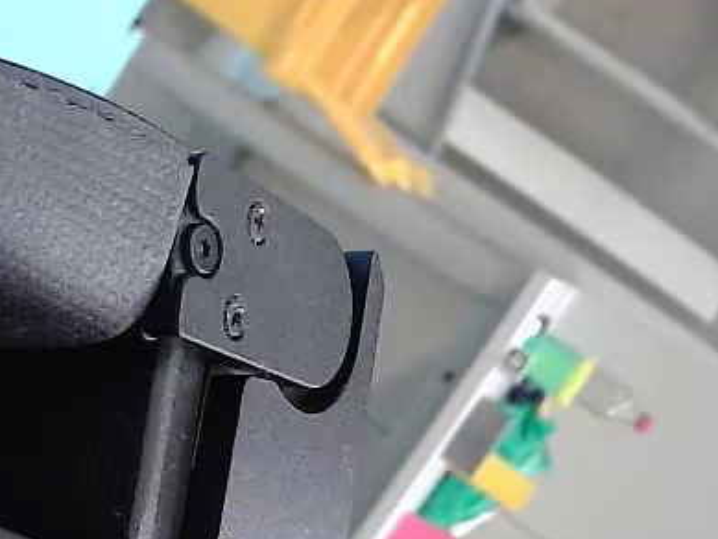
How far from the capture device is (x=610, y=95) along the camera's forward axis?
2.130 meters

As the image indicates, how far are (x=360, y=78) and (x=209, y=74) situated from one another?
21.6cm

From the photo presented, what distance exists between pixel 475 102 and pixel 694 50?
377 mm

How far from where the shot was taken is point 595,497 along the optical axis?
186.9cm

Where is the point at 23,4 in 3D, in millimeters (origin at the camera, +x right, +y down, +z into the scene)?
(-107, -86, 411)

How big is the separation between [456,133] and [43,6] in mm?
1757

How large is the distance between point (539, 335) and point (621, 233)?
2.189 ft

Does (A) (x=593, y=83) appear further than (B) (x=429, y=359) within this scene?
Yes

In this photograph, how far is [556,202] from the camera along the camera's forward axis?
6.976ft

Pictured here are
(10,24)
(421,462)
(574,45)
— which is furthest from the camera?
(574,45)

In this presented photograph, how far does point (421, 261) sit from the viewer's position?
59.36 inches

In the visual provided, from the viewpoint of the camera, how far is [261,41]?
55.22 inches

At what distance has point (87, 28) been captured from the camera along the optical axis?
45.5 cm

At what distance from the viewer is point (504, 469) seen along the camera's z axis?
1.547 meters

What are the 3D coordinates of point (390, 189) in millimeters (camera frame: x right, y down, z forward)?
(35, -88, 1473)

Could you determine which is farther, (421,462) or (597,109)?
(597,109)

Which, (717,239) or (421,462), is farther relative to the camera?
(717,239)

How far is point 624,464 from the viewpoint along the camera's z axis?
1.868 meters

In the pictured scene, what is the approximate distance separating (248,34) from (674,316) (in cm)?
98.1

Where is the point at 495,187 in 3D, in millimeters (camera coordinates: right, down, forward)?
(220, -132, 2146)

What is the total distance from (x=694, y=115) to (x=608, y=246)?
257 mm

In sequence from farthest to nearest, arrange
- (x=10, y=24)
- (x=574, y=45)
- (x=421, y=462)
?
(x=574, y=45), (x=421, y=462), (x=10, y=24)

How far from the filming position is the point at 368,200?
4.806 feet
